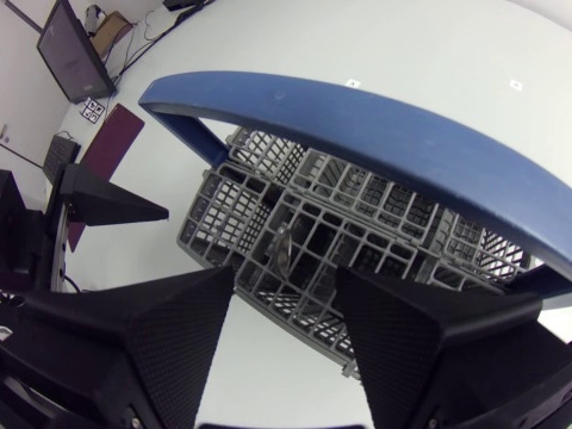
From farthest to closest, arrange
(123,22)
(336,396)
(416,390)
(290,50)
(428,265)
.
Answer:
1. (123,22)
2. (290,50)
3. (336,396)
4. (428,265)
5. (416,390)

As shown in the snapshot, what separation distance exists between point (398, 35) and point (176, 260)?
464mm

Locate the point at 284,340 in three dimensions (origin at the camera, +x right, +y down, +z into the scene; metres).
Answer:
(-0.002, 0.130, 0.259)

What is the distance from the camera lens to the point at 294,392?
0.236 meters

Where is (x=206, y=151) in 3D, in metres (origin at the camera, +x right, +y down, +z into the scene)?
(-0.055, -0.043, 0.179)

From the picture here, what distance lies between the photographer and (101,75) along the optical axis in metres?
0.576

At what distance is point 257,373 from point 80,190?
0.803ft

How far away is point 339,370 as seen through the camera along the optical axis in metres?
0.229

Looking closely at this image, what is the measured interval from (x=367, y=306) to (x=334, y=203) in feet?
0.273

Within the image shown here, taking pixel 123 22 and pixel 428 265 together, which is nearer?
pixel 428 265

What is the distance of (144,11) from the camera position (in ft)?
3.817

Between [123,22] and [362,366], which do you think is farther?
[123,22]

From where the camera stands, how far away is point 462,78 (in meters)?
0.262

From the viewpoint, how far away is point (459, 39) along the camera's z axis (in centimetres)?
27.7

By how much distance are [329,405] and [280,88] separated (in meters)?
0.276

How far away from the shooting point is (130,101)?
580 mm

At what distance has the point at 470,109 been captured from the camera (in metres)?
0.249
